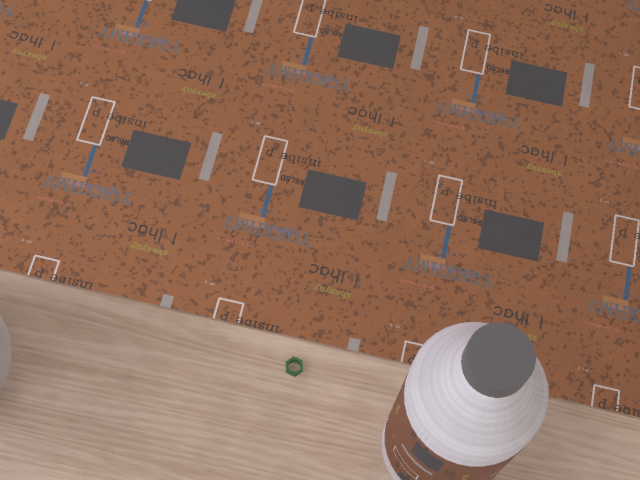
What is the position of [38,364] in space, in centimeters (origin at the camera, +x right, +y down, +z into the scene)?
(-16.0, 7.1, 62.9)

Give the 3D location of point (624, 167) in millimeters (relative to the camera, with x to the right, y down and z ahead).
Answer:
(425, -101, 1541)

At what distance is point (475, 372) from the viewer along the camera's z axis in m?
0.468

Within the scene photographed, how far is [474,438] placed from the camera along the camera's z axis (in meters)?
0.498

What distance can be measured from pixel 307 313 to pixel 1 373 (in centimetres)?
83.0

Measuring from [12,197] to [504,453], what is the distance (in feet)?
3.589

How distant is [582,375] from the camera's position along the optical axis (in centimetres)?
141.5

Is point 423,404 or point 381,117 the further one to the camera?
point 381,117

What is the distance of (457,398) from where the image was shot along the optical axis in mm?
491

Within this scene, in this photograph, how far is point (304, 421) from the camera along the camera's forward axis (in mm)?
625

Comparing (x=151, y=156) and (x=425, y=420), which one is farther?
(x=151, y=156)

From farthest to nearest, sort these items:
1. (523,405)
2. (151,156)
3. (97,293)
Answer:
(151,156)
(97,293)
(523,405)

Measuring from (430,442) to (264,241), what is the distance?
96.3 cm

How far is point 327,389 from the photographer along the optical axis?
0.633 m

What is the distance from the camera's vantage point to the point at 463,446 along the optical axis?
1.645 ft

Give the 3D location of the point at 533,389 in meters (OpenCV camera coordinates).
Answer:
(0.097, 0.068, 0.500)

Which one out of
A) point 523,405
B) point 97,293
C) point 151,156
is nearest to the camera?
point 523,405

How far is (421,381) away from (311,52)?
1.131 meters

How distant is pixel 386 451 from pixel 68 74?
108.0 cm

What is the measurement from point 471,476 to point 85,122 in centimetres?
109.4

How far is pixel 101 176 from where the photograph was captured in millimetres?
1489

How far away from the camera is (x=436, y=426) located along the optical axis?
503mm
